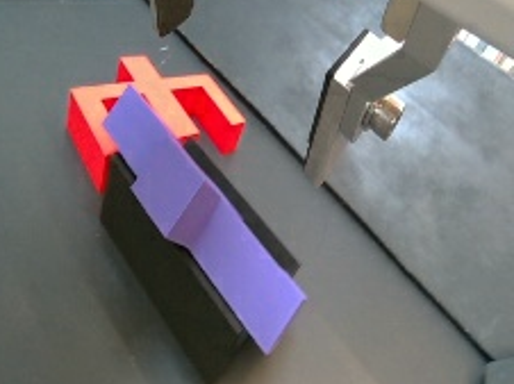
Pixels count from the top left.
Prompt: Can you estimate how wide the purple notched plastic block actually is?
[A] 0.07m
[B] 0.14m
[C] 0.04m
[D] 0.28m
Response: C

Prompt: how far away is the purple notched plastic block from the camera in this shot
[A] 0.27m
[B] 0.19m
Response: B

